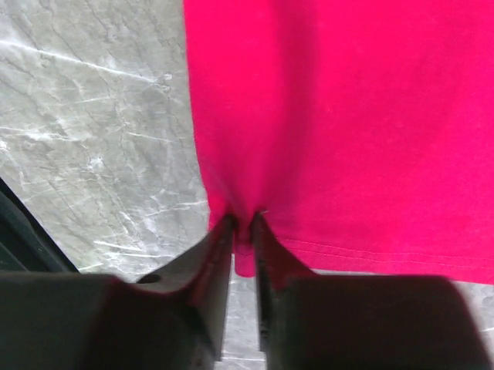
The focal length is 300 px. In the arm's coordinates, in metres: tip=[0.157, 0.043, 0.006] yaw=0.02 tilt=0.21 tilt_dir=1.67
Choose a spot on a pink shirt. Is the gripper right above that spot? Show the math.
Pink shirt: at (347, 101)
Spot straight below the gripper: (242, 220)
Offset right in the image ~ 0.039 m
Offset up in the image ~ 0.062 m
Image right, in the arm's axes = (cos(yaw), sin(yaw)) = (cos(0.02), sin(0.02)) = (1.000, 0.020)
Image up, in the arm's axes = (-sin(yaw), cos(yaw)) = (-0.020, 1.000)
Move = offset right * image right + offset up * image up = 0.039 * (1.000, 0.020) + 0.062 * (-0.020, 1.000) = (0.038, 0.063) m
New position = tip + move = (0.157, 0.043) + (0.038, 0.063) = (0.195, 0.106) m
Distance to move = sqrt(0.038**2 + 0.063**2) = 0.074 m
Lined up (within 0.02 m)? 0.074 >= 0.02, so no
